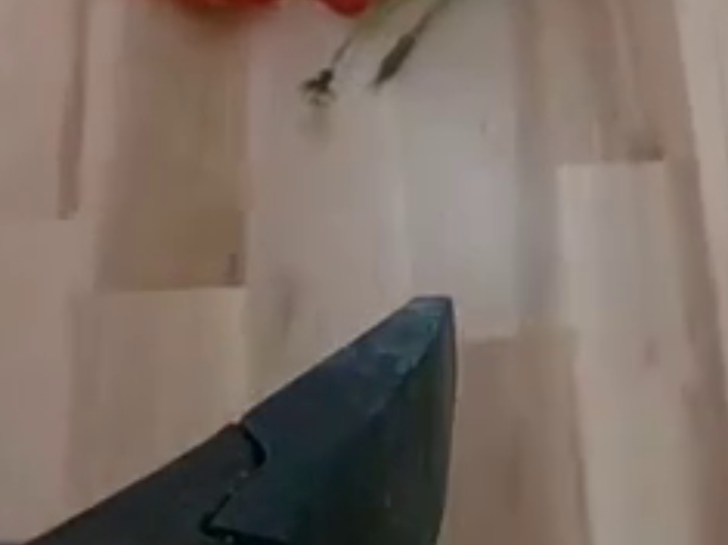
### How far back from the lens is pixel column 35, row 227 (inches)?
11.3in

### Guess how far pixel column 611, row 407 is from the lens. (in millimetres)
272mm

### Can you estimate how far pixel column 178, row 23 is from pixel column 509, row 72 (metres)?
0.097m

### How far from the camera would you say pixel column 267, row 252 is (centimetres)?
28.5cm

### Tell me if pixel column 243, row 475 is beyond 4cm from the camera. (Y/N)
Y

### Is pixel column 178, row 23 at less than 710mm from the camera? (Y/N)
Y

